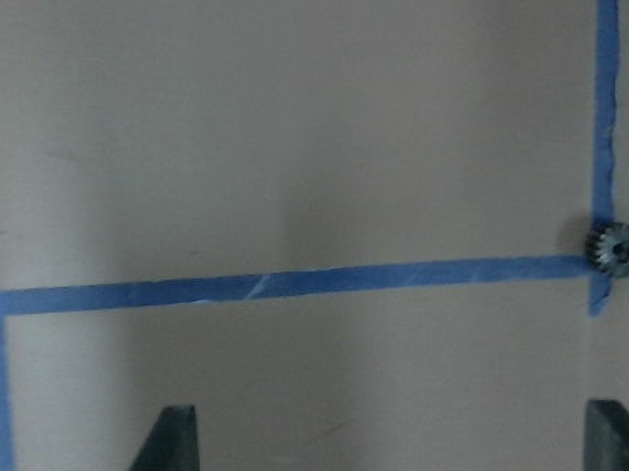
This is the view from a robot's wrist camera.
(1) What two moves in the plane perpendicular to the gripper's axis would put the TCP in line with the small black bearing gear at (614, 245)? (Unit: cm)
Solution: 9.9 to the right and 2.4 up
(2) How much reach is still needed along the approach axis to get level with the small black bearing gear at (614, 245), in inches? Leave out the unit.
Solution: 4.0
